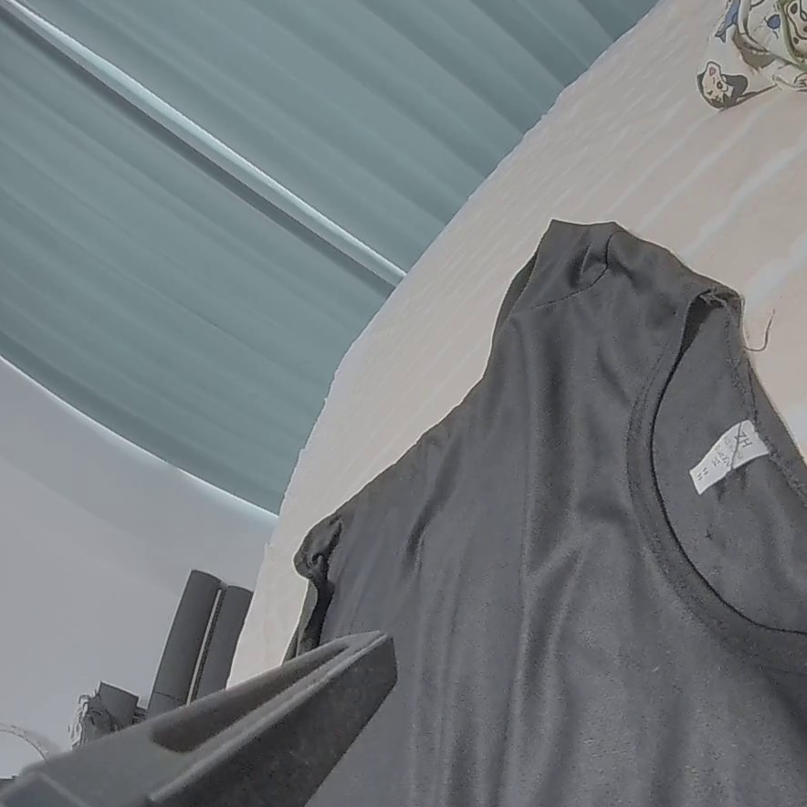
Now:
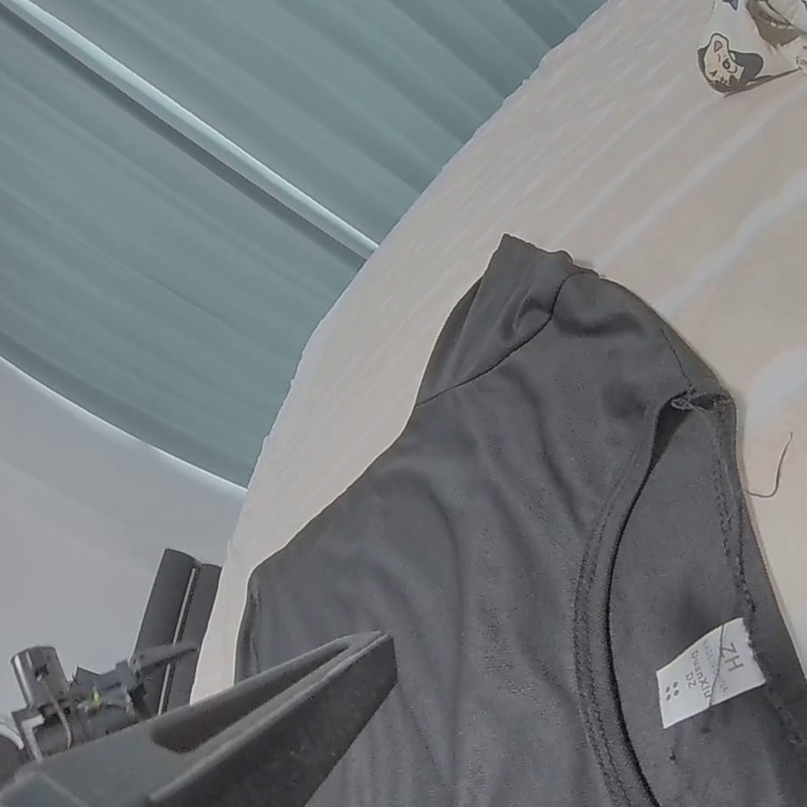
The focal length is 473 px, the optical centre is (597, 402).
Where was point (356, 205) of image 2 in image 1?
[384, 236]
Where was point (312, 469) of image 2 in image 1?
[361, 455]
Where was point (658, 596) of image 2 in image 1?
[689, 432]
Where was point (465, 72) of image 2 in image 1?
[486, 111]
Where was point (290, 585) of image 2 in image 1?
[346, 546]
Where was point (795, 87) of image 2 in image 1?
[772, 98]
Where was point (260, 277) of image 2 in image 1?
[292, 304]
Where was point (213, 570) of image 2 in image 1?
[239, 591]
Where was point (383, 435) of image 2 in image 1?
[439, 405]
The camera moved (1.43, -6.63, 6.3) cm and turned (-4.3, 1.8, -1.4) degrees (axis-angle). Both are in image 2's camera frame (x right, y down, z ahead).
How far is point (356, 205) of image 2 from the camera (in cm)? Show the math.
Same point in image 1: (384, 236)
Lens distortion: too large to triangulate
Depth by eye ≈ 136.2 cm
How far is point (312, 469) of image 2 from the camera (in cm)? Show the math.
Same point in image 1: (361, 455)
Lens distortion: too large to triangulate
Depth by eye ≈ 54.5 cm
